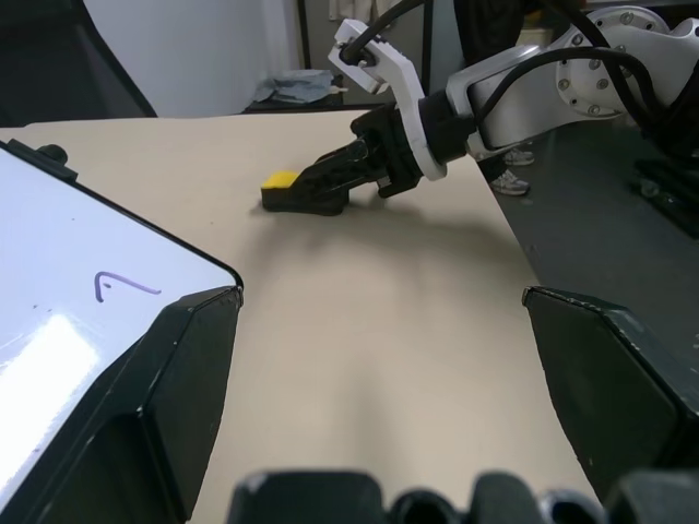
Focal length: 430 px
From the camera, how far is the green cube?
Not found.
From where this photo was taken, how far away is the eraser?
348 mm.
